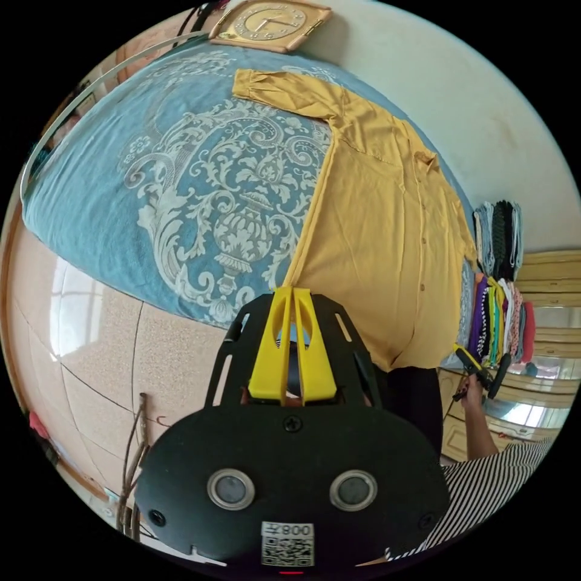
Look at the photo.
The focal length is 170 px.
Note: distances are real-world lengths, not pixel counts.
Between pixel column 146, row 242 and pixel column 281, row 241, how far is it? roughly 0.181 m
Straight-line distance, pixel column 158, row 292 to pixel column 216, row 293? Close to 0.081 m.
How far away from the viewer does pixel column 158, row 292 sit? About 0.179 m.
Seen from the camera, which is farther off, pixel column 190, row 178 or pixel column 411, row 198? Probably pixel column 411, row 198.
Has pixel column 216, row 293 got more than 0.1 m of space between it and the camera? yes
Tell me the distance from the viewpoint to pixel column 249, row 258. Depth: 0.208 m.
